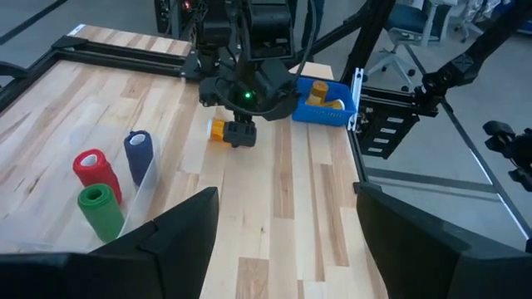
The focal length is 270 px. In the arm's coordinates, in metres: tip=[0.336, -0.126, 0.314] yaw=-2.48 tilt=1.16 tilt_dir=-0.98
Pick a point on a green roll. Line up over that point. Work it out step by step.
Green roll: pixel (96, 200)
Going straight down, the gripper lands: below the image
Gap right in the image ≈ -0.188 m
Gap up in the image ≈ 0.126 m
Image right, in the arm's axes = (cos(yaw), sin(yaw)) = (cos(-2.48), sin(-2.48)) = (-0.789, -0.614)
Image up, in the arm's axes = (-sin(yaw), cos(yaw)) = (0.614, -0.789)
Move = gap right × image right + gap up × image up = -0.188 × (-0.789, -0.614) + 0.126 × (0.614, -0.789) = (0.226, 0.016) m
Goal = tip + move = (0.336, -0.126) + (0.226, 0.016) = (0.562, -0.110) m
Distance to move = √(0.226² + 0.016²) = 0.227 m
Already lined up (within 0.02 m)? 0.227 ≥ 0.02, so no
